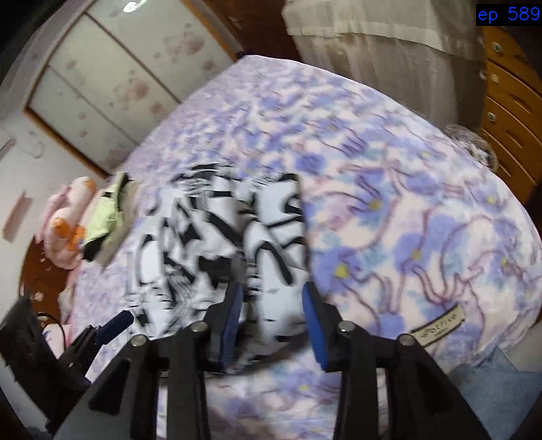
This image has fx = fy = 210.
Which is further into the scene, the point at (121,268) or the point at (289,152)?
the point at (121,268)
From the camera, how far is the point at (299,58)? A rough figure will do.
134 cm
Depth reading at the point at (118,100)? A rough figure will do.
137 cm
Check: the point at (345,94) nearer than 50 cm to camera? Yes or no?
yes
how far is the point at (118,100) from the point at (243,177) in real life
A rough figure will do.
225 cm
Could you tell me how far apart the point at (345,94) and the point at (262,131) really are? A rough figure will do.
19 cm
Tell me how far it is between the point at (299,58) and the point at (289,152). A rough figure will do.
176 cm
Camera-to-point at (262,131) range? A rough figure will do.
38 cm
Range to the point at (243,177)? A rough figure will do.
35 cm
